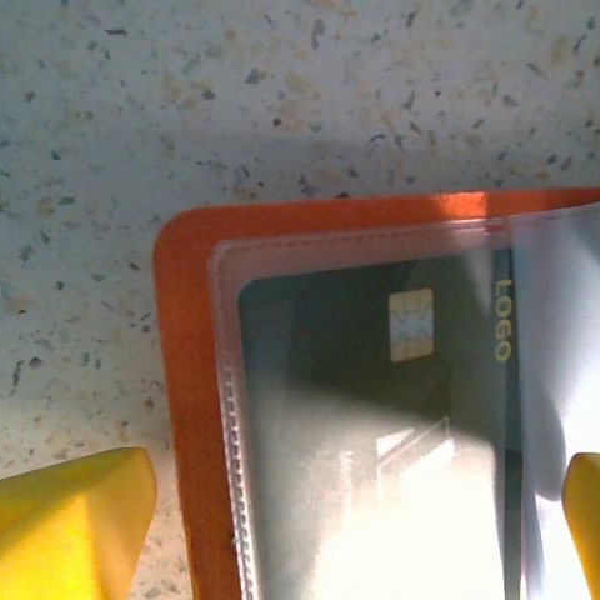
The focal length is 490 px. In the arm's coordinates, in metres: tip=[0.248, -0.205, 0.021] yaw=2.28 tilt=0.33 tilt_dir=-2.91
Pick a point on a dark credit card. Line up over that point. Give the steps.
Dark credit card: at (376, 338)
Spot straight below the gripper: (357, 478)
Error right in the image ≈ 0.001 m
Error up in the image ≈ 0.031 m
Image right, in the arm's axes = (cos(yaw), sin(yaw)) = (cos(2.28), sin(2.28)) = (-0.651, 0.759)
Image up, in the arm's axes = (-sin(yaw), cos(yaw)) = (-0.759, -0.651)
Move = error right · image right + error up · image up = 0.001 · (-0.651, 0.759) + 0.031 · (-0.759, -0.651) = (-0.024, -0.019) m
Target = tip + move = (0.248, -0.205) + (-0.024, -0.019) = (0.224, -0.224) m
Length of the move = √((-0.024)² + (-0.019)²) = 0.031 m
Lined up to begin with (within 0.02 m)? 0.031 ≥ 0.02, so no
